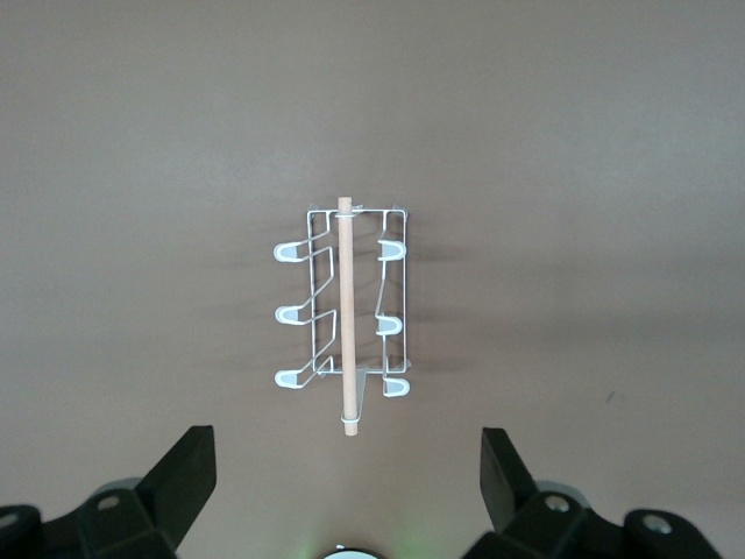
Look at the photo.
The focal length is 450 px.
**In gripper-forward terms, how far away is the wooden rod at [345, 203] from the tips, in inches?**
roughly 11.2 in

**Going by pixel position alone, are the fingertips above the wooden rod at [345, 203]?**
no

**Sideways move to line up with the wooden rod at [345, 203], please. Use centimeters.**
left: 2.0 cm

